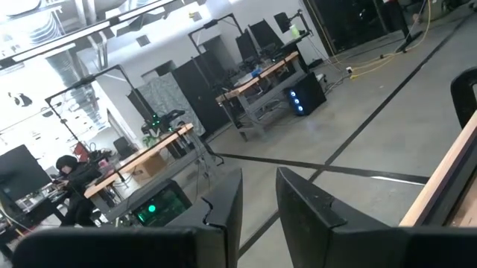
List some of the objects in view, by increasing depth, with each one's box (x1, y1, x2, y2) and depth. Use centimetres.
1. black office chair: [451, 67, 477, 128], 46.5 cm
2. black computer monitor: [0, 145, 51, 202], 237.8 cm
3. black computer tower: [286, 72, 326, 116], 353.9 cm
4. black office chair: [113, 137, 137, 160], 354.0 cm
5. black computer monitor: [274, 13, 291, 33], 397.5 cm
6. black computer monitor: [236, 29, 259, 60], 401.1 cm
7. black computer monitor: [249, 19, 284, 48], 403.1 cm

